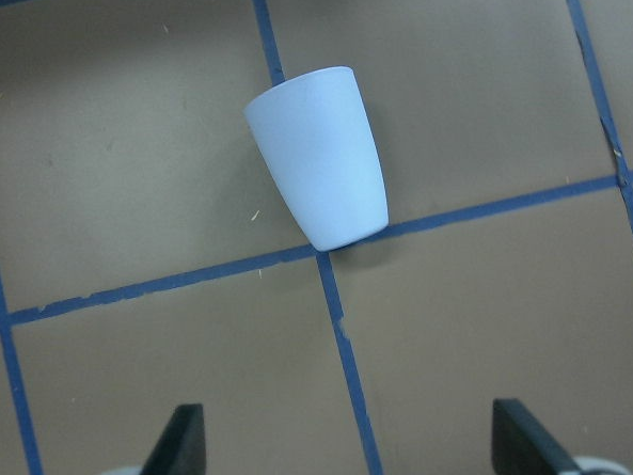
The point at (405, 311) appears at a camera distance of 36.7 centimeters.
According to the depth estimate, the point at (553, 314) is 37.1 centimeters from the camera.
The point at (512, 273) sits 37.2 centimeters from the camera.
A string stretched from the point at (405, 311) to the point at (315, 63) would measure 19.8 centimeters.
